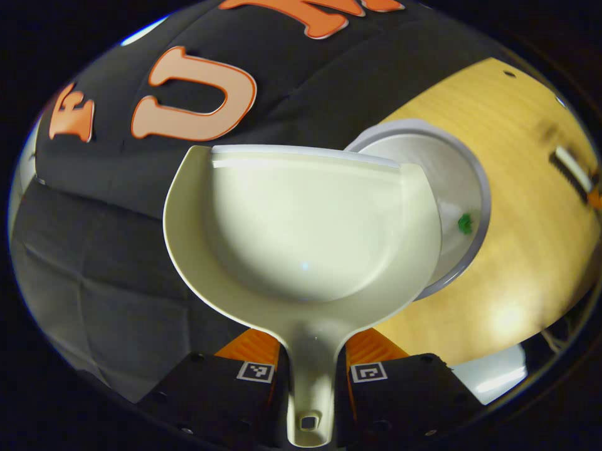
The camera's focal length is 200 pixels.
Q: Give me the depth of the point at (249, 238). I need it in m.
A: Somewhere near 0.132 m.
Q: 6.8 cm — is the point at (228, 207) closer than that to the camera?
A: No
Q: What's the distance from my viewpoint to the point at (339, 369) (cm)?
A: I'd say 6.5 cm.
